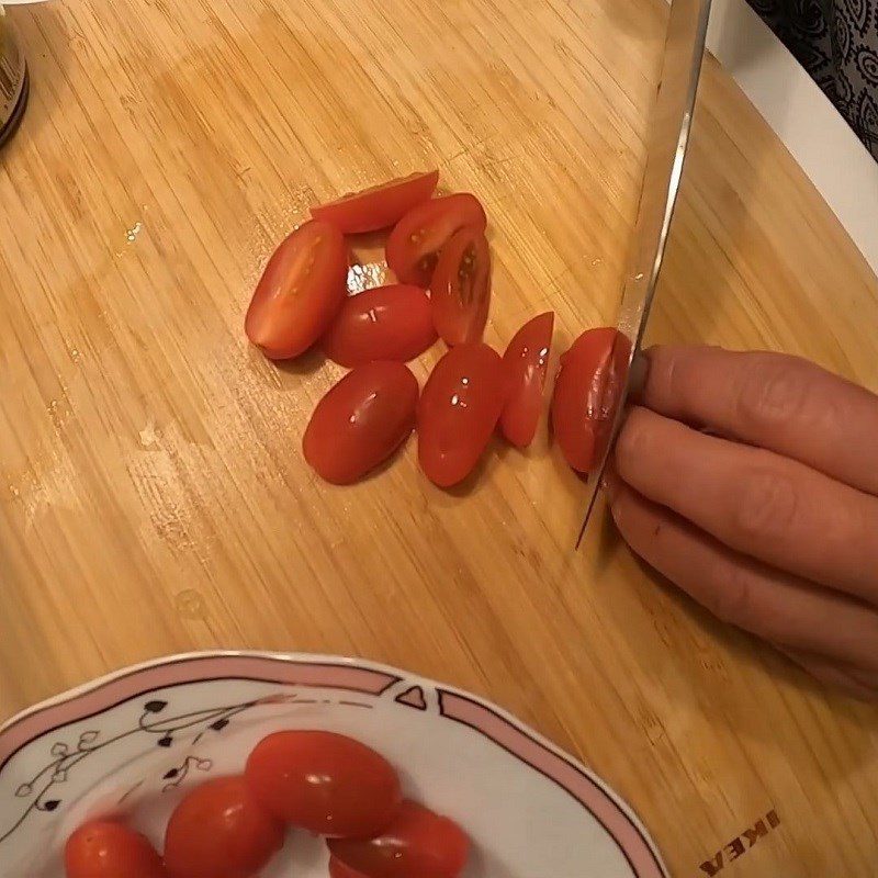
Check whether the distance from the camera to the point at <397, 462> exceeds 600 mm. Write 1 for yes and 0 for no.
0

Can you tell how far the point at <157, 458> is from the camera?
Around 317 mm

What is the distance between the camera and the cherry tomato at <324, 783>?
Around 303 mm

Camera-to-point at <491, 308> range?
Around 333 mm

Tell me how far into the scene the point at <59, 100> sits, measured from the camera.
Around 344 mm

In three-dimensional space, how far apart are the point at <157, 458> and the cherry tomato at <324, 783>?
Around 82 mm

